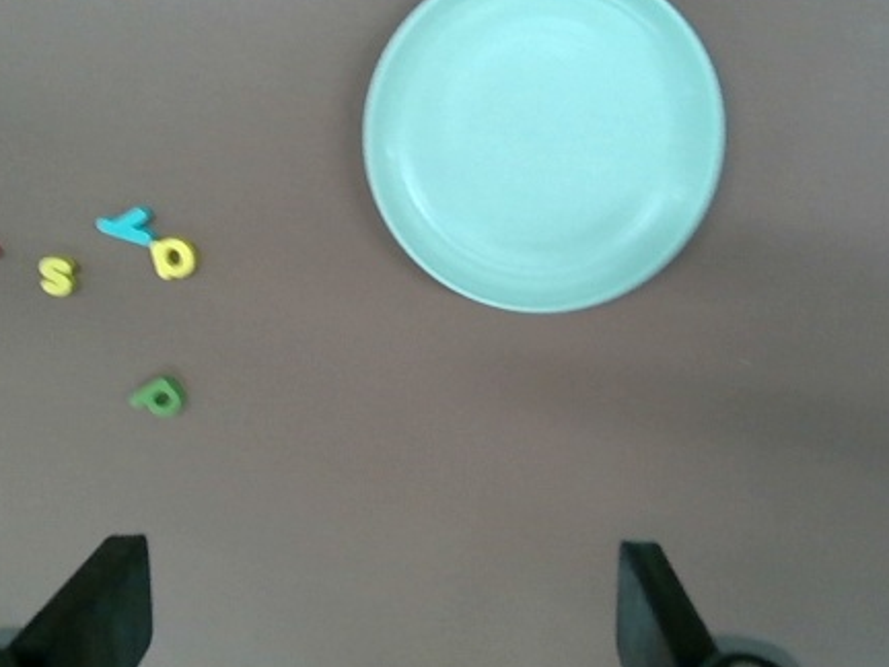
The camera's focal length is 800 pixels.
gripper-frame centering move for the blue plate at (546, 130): 0.074 metres right and 0.104 metres up
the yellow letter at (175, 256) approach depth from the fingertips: 0.351 metres
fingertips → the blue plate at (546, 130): 0.339 metres
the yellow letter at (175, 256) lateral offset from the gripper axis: 0.157 metres left
